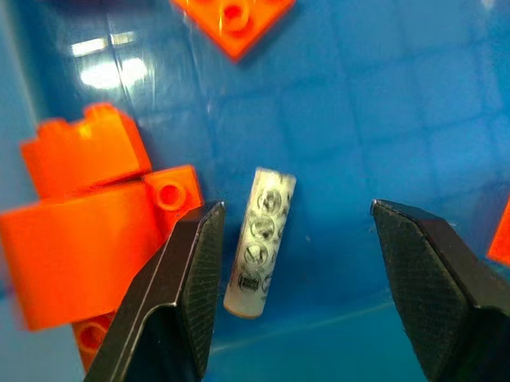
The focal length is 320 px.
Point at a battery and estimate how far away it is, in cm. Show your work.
Pixel: (259, 242)
Edges: (240, 317), (277, 171)
Size in pixels = √((277 − 240)² + (317 − 171)²) = 151 px
True size ≈ 5.2 cm
Depth = focal length × true size / size in pixels = 320 × 5.2 / 151 = 11.0 cm
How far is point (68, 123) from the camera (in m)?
0.107
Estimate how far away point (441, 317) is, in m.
0.066
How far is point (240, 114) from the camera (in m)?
0.115
